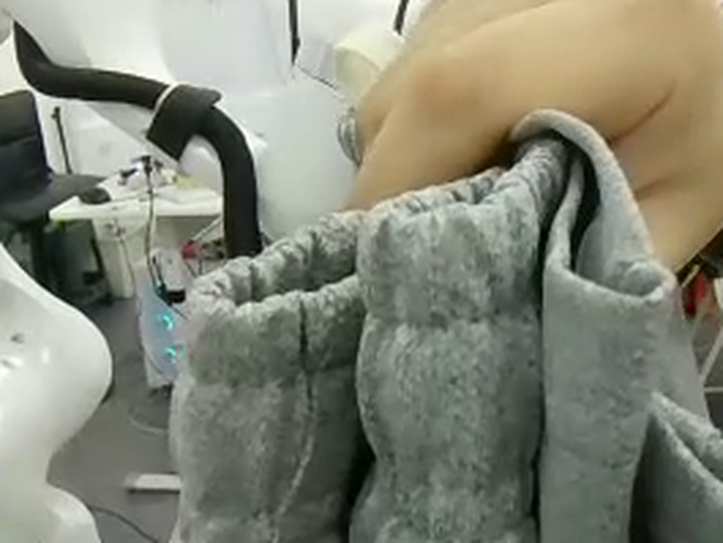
<question>Camera distance of pixel (192, 17) (m)? Answer in JSON.</question>
<answer>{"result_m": 2.70}</answer>
<question>Camera distance of pixel (334, 451) (m)? Answer in JSON.</question>
<answer>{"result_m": 0.12}</answer>
<question>Camera distance of pixel (721, 309) (m)? Answer in JSON.</question>
<answer>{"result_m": 2.84}</answer>
